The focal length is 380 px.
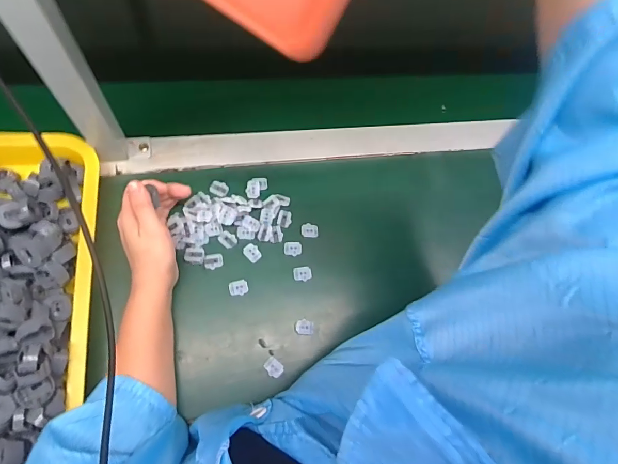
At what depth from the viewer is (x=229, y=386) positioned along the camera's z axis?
16.00 inches

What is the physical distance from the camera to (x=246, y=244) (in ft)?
1.527

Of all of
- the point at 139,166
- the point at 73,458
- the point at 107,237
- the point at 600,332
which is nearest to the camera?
the point at 600,332

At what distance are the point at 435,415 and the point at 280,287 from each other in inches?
11.15

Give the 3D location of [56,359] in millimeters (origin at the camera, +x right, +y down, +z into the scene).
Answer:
(-246, 123, 365)

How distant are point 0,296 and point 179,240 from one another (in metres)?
0.175

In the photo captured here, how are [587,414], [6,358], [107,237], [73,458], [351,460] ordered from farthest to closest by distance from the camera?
[107,237]
[6,358]
[73,458]
[351,460]
[587,414]

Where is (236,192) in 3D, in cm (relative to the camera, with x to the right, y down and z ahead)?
(-9.4, -5.1, 48.3)

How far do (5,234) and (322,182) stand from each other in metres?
0.367

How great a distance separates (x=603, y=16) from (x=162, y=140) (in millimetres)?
459

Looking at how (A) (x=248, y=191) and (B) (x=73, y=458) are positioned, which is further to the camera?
(A) (x=248, y=191)

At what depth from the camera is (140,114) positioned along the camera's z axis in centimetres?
53.2

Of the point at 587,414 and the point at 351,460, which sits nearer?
the point at 587,414

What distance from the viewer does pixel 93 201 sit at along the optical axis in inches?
16.58

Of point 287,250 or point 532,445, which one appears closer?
point 532,445

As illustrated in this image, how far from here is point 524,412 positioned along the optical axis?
0.628 ft

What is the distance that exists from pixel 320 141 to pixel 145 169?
0.241 meters

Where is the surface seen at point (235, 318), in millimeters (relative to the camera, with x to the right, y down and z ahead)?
(-86, 100, 436)

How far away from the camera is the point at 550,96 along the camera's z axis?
26.7 cm

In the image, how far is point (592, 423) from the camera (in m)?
0.175

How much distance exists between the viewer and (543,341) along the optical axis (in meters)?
0.219

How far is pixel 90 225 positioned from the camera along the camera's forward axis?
1.354 feet
